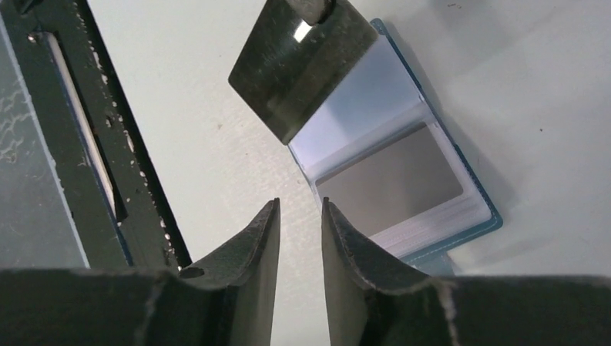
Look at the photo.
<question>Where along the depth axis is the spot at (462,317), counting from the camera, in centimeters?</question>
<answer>3 cm</answer>
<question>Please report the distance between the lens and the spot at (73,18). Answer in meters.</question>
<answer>0.35 m</answer>
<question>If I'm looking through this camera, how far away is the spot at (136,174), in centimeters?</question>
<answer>33 cm</answer>
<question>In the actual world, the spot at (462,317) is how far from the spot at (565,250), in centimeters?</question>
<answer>22 cm</answer>
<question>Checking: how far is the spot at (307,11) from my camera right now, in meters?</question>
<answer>0.14 m</answer>
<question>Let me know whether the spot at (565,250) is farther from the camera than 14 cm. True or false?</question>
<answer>True</answer>
